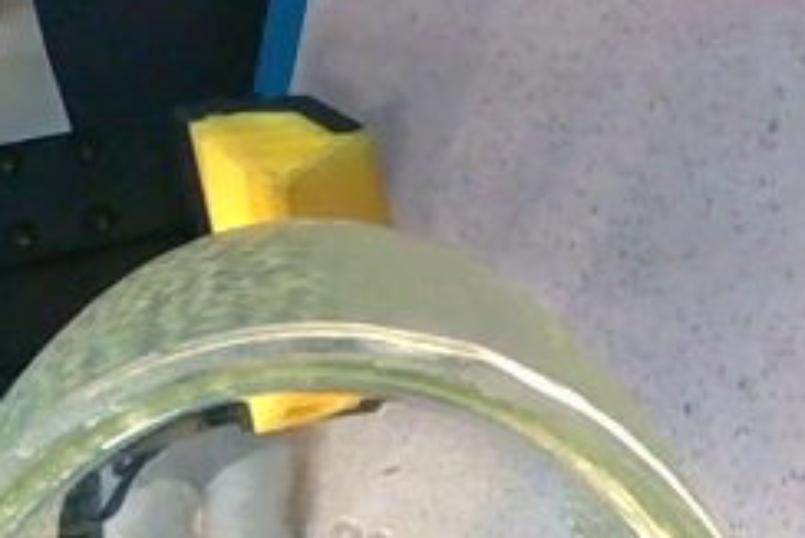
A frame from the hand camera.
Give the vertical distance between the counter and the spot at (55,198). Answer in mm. 272
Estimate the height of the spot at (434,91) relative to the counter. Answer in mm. 0
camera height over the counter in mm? 343
